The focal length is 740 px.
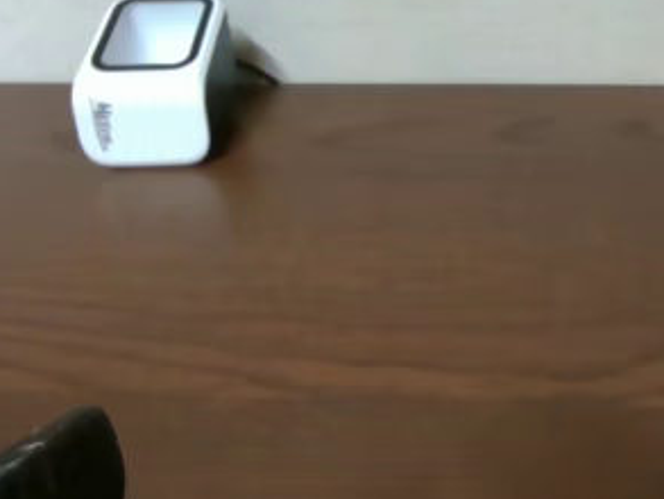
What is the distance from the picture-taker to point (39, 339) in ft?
1.293

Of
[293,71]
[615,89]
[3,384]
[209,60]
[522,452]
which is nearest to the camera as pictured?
[522,452]

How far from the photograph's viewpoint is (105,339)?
1.270ft

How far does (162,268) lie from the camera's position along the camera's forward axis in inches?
16.92

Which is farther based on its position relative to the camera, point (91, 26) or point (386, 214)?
point (91, 26)

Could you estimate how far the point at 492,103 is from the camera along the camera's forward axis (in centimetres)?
55.5

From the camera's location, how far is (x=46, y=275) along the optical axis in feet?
1.442

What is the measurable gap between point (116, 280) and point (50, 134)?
0.211 metres

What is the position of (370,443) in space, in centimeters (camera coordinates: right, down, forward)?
(1.7, 7.9, 30.9)

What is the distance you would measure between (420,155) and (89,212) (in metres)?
0.211

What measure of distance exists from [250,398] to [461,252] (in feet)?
0.452

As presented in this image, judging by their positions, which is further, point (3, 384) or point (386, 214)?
point (386, 214)

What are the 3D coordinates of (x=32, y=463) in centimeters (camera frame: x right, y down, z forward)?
(-3.1, 2.3, 8.9)

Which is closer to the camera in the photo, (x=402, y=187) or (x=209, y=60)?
(x=402, y=187)

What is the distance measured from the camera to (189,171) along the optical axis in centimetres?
51.8

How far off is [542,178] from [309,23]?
24.6 cm

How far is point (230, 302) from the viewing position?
39.7 centimetres

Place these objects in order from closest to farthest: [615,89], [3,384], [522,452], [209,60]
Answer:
[522,452] → [3,384] → [209,60] → [615,89]

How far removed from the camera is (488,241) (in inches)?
16.16

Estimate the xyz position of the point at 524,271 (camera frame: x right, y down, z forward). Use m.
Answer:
(0.103, 0.012, 0.385)

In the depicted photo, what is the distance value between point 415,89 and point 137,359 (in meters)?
0.323

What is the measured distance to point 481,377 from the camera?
1.075ft

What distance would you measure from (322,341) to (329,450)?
6.6cm
